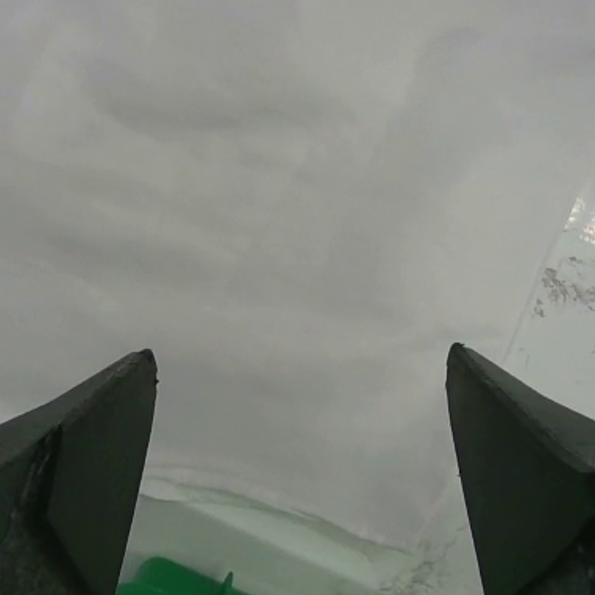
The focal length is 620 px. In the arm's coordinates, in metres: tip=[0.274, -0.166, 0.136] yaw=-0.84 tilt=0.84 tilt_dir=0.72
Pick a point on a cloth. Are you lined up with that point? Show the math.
Cloth: pixel (276, 150)
Going straight down, the gripper lands at: (301, 317)
Offset right in the picture ≈ -0.010 m
Offset up in the picture ≈ 0.072 m
Picture right, in the arm's axes = (cos(yaw), sin(yaw)) = (cos(-0.84), sin(-0.84)) = (0.667, -0.745)
Picture up, in the arm's axes = (-sin(yaw), cos(yaw)) = (0.745, 0.667)
Move = offset right × picture right + offset up × picture up = -0.010 × (0.667, -0.745) + 0.072 × (0.745, 0.667) = (0.047, 0.055) m
New position = tip + move = (0.274, -0.166) + (0.047, 0.055) = (0.321, -0.111) m
Distance to move = √(0.047² + 0.055²) = 0.072 m
Lined up (within 0.02 m)? 0.072 ≥ 0.02, so no
